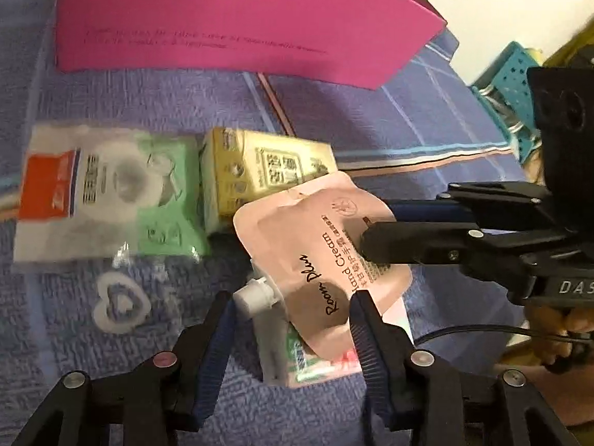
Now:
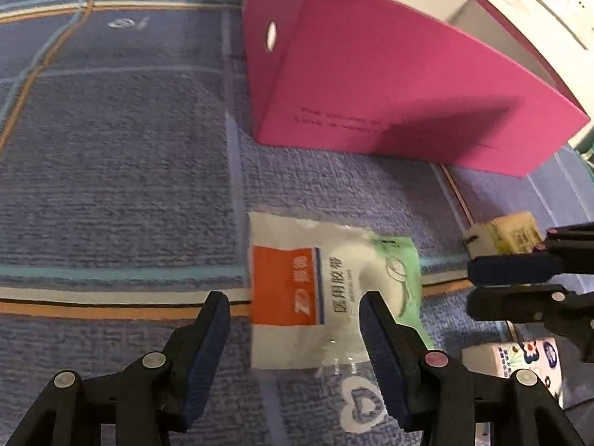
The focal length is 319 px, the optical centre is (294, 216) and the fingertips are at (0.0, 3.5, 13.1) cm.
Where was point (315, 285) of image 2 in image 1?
[70, 182]
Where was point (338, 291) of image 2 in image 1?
[89, 185]
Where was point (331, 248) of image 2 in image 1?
[93, 148]
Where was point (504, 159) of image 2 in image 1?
[352, 70]
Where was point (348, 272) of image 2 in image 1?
[103, 168]
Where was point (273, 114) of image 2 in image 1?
[65, 38]
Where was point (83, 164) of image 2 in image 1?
out of view
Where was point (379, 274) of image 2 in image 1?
[138, 168]
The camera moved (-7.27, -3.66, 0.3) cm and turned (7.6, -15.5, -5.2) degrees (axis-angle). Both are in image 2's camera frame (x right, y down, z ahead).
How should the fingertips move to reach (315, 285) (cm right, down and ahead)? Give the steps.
Match in image 1: (70, 182)
Lens distortion: too large to triangulate
Depth ≈ 13.9 cm
Right of the camera = (x - centre x) * depth / focal length = (315 - 294) * 13.9 / 319 = 0.9 cm
Down from the camera = (y - centre y) * depth / focal length = (285 - 216) * 13.9 / 319 = 3.0 cm
Offset = (right, down, depth) - fingertips = (0.9, 3.0, 13.9) - (0.0, 3.5, 13.1) = (0.9, -0.5, 0.8) cm
Between the fingers? maybe
